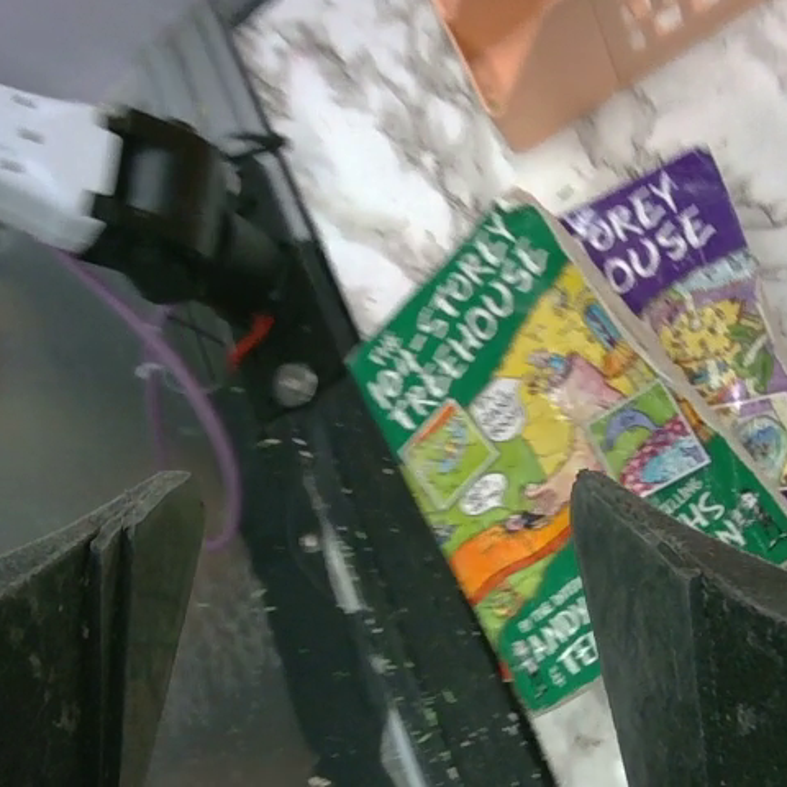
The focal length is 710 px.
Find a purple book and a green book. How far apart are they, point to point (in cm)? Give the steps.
Purple book: pixel (661, 236), depth ≈ 32.3 cm
Green book: pixel (522, 397), depth ≈ 31.7 cm
Difference across the image ≈ 9.8 cm
Depth difference = 32.3 - 31.7 = 0.6 cm
Distance = sqrt(difference across the image^2 + depth difference^2) = sqrt(9.8^2 + 0.6^2) = 9.8 cm
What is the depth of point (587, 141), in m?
0.403
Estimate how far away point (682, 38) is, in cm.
38.0
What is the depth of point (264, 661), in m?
0.425
